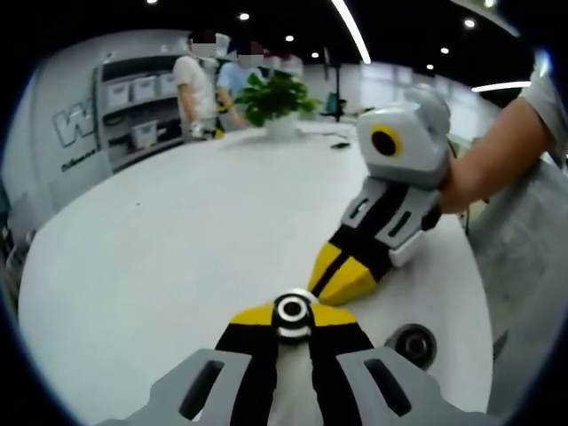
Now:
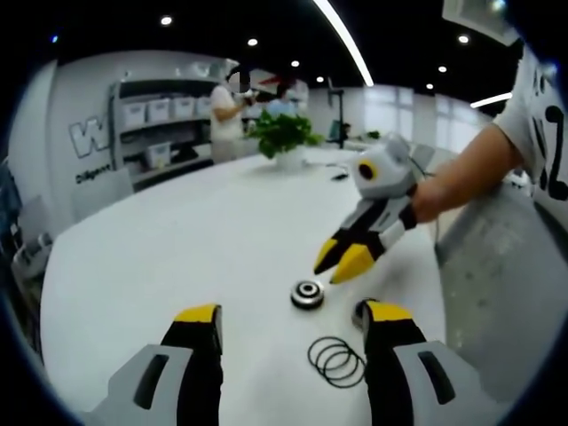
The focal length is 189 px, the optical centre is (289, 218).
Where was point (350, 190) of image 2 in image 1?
[353, 161]
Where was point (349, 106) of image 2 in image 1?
[345, 82]
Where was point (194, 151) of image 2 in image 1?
[181, 128]
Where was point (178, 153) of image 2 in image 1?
[165, 131]
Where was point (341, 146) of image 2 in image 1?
[337, 120]
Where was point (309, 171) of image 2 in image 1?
[304, 140]
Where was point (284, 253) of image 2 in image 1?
[270, 242]
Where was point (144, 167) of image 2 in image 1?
[130, 149]
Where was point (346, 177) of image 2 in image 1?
[348, 146]
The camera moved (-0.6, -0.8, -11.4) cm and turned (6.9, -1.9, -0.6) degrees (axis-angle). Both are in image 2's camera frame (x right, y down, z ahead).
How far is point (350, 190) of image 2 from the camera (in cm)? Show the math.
Match in image 1: (353, 161)
Lens distortion: small
Corrected for the turn = (353, 161) rotated by (-6.9, 1.9, 0.6) degrees = (359, 185)
Shift in x = 359 - 350 = 9 px, too small to triangulate
Depth by eye ≈ 62.3 cm
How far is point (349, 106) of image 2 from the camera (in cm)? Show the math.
Match in image 1: (345, 82)
Lens distortion: too large to triangulate
Depth by eye ≈ 447.0 cm
